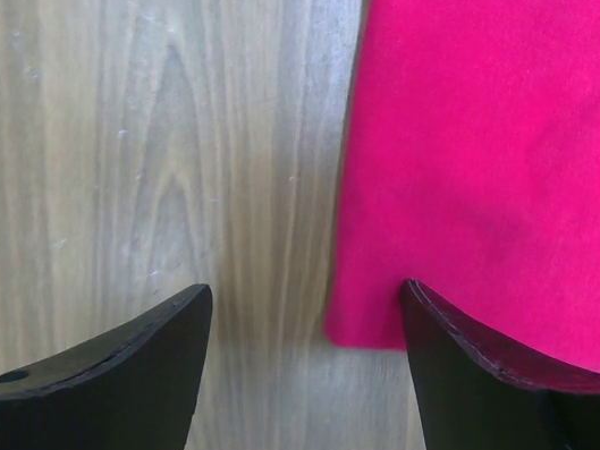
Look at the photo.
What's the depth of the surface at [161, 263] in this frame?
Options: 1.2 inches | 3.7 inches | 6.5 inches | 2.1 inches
6.5 inches
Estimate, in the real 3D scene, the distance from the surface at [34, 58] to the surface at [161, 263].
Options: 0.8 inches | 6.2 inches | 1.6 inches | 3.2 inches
3.2 inches
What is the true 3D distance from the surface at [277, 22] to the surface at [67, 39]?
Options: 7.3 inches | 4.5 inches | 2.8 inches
2.8 inches
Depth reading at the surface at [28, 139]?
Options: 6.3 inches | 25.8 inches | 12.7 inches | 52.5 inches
6.3 inches
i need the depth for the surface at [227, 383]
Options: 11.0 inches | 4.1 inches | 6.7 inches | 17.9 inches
6.7 inches
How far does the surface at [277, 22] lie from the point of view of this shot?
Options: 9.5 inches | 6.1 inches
6.1 inches
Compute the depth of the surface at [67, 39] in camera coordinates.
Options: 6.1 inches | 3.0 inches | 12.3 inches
6.1 inches
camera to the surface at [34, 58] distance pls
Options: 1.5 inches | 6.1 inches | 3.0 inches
6.1 inches
